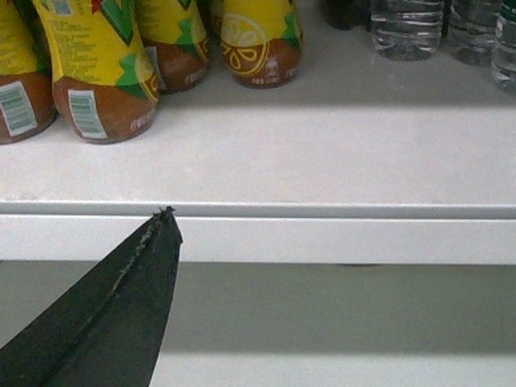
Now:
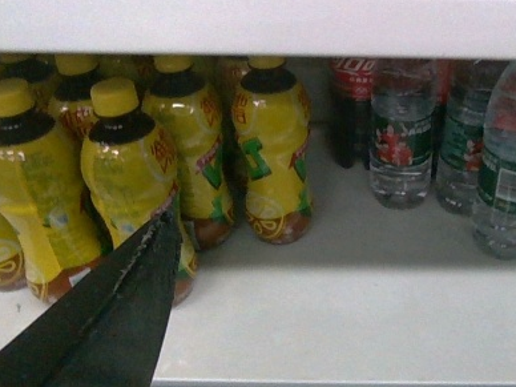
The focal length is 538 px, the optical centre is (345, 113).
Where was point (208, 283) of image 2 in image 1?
[172, 121]
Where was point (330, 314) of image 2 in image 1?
[322, 146]
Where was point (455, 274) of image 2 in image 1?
[475, 113]
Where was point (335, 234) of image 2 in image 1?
[330, 81]
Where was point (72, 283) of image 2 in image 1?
out of view
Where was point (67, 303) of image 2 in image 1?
on the gripper
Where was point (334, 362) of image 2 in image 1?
[326, 188]
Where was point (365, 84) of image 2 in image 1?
out of view
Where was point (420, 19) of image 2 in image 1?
out of view
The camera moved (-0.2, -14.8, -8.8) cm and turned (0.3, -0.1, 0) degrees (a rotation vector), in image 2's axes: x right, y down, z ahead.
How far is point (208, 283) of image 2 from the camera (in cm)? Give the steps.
In image 1: (172, 121)
Lens distortion: small
Without the rotation = (172, 121) rotated by (-0.3, 0.1, 0) degrees = (173, 124)
Disparity in y = 124 − 283 = -159 px
Pixels from centre = 124 − 113 = 11 px
Depth = (focal length × move down − pixels from centre × move ahead) / disparity = (538 × (-14.8) − 11 × (-8.8)) / (-159) = (-7962.4 − (-96.8)) / (-159) = -7865.6 / (-159) = 49.5 cm
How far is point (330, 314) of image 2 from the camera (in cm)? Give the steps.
In image 1: (322, 146)
Lens distortion: small
Without the rotation = (322, 146) rotated by (-0.3, 0.1, 0) degrees = (323, 149)
Disparity in y = 149 − 314 = -165 px
Pixels from centre = 149 − 113 = 36 px
Depth = (focal length × move down − pixels from centre × move ahead) / disparity = (538 × (-14.8) − 36 × (-8.8)) / (-165) = (-7962.4 − (-316.8)) / (-165) = -7645.6 / (-165) = 46.3 cm
